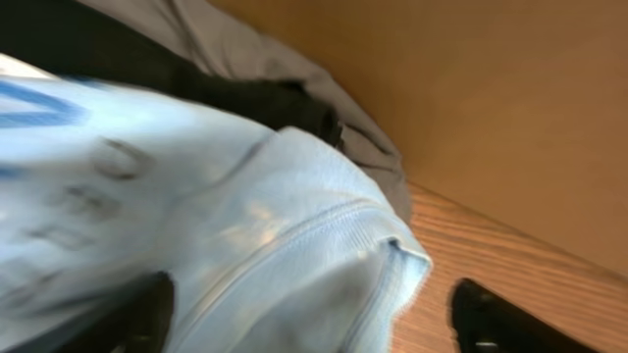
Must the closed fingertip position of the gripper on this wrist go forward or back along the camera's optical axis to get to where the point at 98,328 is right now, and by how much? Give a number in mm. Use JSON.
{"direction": "back", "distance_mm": 32}

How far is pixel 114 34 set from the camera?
0.475 ft

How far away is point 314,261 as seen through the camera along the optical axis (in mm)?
112

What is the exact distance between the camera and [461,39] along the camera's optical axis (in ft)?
0.463

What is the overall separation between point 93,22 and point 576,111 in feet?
0.760

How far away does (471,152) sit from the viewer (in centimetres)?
21.7

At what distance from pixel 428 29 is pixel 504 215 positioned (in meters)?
0.213

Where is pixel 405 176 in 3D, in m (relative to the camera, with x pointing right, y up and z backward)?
(0.080, 0.000, -0.285)

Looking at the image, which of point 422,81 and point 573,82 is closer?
point 573,82

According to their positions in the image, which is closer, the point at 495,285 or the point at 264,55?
the point at 264,55

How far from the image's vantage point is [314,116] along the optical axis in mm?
172

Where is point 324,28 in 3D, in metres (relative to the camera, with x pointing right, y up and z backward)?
(0.004, 0.077, -0.164)

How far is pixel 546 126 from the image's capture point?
0.171m

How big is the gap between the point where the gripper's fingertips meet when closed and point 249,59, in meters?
0.120

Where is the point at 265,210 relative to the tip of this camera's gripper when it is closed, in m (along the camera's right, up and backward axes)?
(-0.017, 0.022, -0.021)

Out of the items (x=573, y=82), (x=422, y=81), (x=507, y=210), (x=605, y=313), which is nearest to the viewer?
(x=573, y=82)

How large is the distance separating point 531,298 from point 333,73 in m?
0.292

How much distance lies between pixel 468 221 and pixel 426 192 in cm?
5.5

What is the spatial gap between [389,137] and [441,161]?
44mm

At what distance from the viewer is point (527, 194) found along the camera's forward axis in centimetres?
24.1

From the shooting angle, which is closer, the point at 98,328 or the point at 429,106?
the point at 98,328

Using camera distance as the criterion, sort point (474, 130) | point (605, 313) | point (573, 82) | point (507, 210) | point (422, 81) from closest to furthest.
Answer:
point (573, 82) → point (422, 81) → point (474, 130) → point (507, 210) → point (605, 313)

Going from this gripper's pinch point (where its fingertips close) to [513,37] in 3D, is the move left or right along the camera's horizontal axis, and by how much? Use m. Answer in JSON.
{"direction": "right", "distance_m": 0.084}

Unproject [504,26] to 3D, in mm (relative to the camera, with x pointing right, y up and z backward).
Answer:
(78, 62, -129)

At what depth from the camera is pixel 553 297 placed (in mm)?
312

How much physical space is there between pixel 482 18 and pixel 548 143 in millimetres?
96

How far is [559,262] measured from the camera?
1.061 feet
